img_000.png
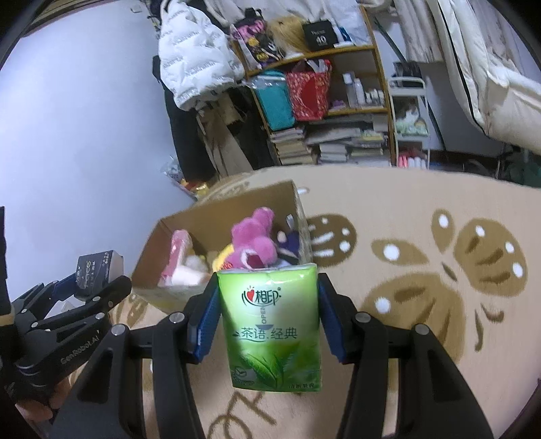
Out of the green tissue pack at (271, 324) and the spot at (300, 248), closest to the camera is the green tissue pack at (271, 324).
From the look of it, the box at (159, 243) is 12.8 inches from the camera.
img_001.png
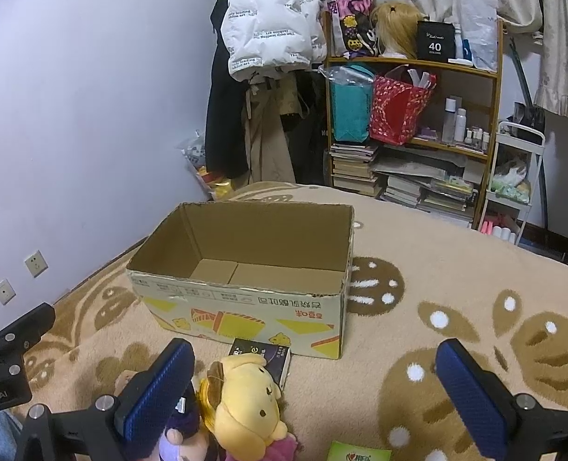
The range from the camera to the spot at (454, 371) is 2.9 inches.
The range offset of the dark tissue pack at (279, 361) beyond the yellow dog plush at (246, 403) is 3.1 inches.
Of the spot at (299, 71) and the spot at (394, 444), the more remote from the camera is the spot at (299, 71).
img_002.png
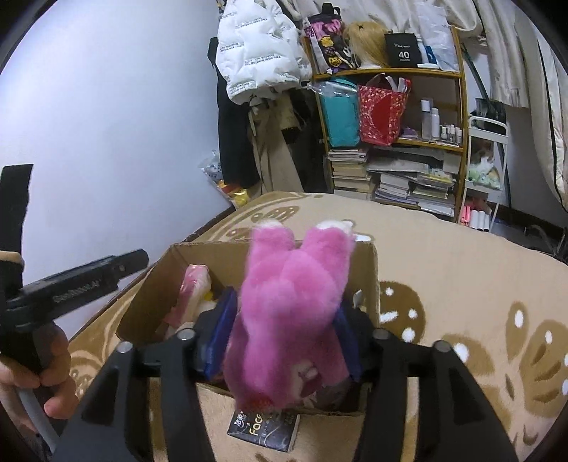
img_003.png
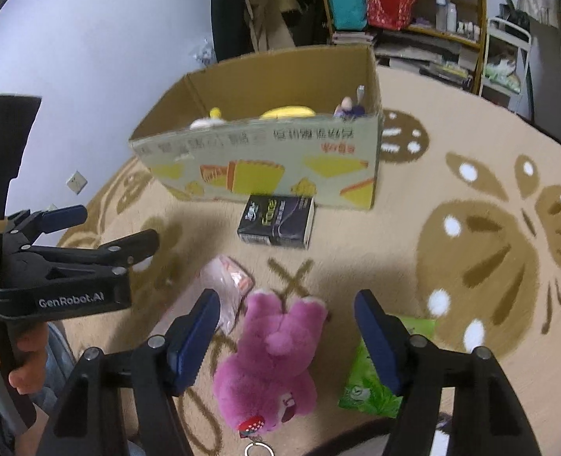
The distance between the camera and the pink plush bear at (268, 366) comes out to 5.5 inches.
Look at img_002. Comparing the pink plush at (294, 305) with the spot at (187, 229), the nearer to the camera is the pink plush at (294, 305).
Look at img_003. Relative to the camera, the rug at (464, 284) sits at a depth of 6.5 inches.
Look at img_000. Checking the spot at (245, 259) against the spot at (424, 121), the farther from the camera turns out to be the spot at (424, 121).
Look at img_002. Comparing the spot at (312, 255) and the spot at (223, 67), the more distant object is the spot at (223, 67).
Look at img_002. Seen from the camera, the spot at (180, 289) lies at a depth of 10.3 inches.
